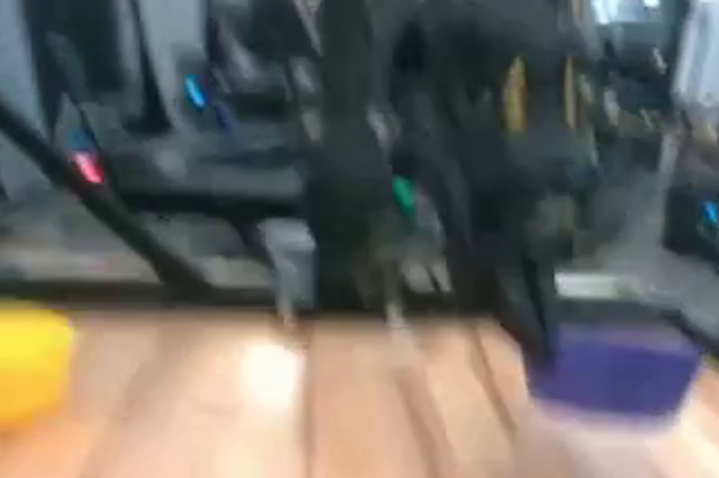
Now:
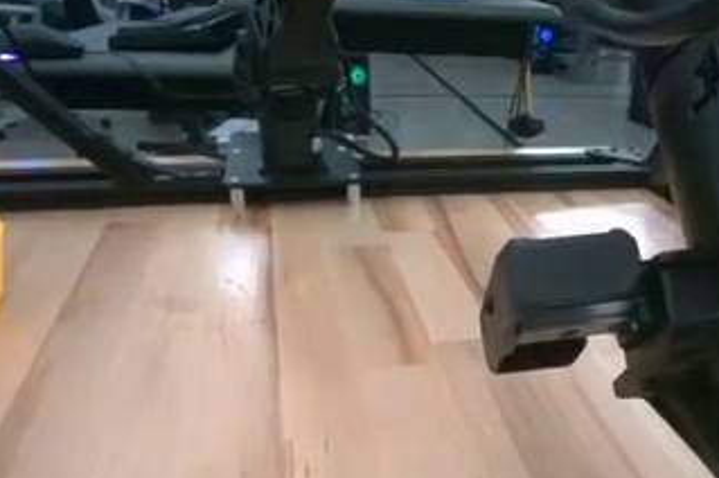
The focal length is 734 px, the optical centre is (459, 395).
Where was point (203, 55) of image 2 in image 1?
[268, 171]
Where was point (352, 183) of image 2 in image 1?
[392, 303]
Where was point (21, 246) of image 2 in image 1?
[86, 346]
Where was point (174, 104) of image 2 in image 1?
[237, 213]
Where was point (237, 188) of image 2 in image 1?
[286, 305]
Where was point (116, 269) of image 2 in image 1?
[168, 372]
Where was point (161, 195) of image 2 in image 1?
[218, 302]
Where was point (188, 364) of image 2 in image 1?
[229, 472]
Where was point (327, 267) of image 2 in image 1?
[365, 383]
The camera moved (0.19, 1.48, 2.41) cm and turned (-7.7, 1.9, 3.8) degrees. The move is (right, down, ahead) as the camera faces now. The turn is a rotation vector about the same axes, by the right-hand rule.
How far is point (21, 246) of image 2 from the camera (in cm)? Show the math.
Match in image 1: (86, 346)
Lens distortion: small
With the camera's turn undone = (86, 346) rotated by (7.7, -1.9, -3.8) degrees = (43, 270)
Parallax in y = 270 - 246 = 24 px
Pixels from centre = 270 - 395 = -125 px
Depth = (focal length × move down - pixels from centre × move ahead) / parallax = (734 × 1.48 - (-125) × 2.41) / 24 = (1086.32 - (-301.25)) / 24 = 1387.57 / 24 = 57.8 cm
